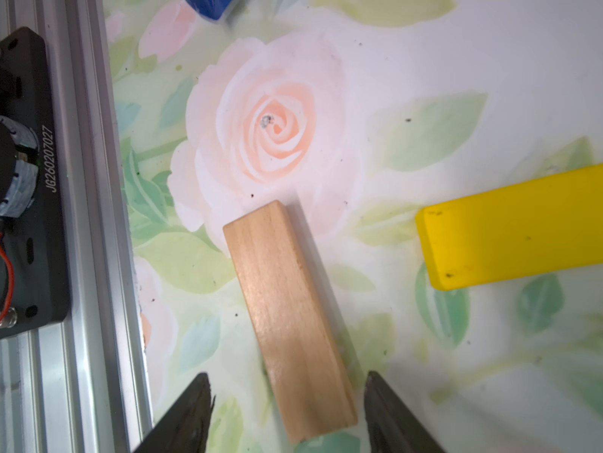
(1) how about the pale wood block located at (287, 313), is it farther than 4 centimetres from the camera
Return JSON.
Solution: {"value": true}
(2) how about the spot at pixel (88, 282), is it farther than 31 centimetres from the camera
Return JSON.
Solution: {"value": false}
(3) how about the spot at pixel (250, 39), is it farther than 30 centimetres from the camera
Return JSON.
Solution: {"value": false}
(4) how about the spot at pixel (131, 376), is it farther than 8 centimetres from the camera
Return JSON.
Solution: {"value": true}
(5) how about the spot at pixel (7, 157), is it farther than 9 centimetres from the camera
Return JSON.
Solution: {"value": true}
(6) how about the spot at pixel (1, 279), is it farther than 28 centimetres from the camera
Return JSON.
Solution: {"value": false}
